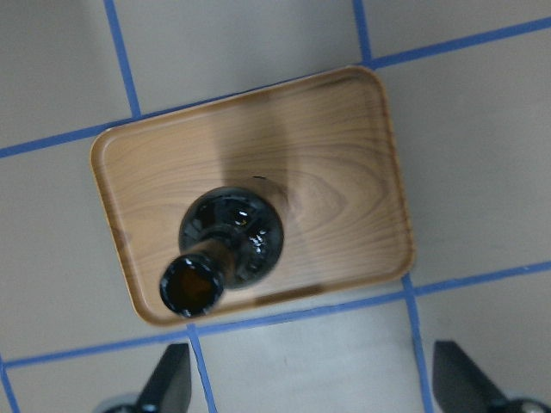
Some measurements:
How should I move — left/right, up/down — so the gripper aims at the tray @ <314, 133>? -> right 2.5 cm, up 10.6 cm
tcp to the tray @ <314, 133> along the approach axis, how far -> ~25.7 cm
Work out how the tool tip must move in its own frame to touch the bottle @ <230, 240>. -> left 4.0 cm, up 3.2 cm, forward 7.0 cm
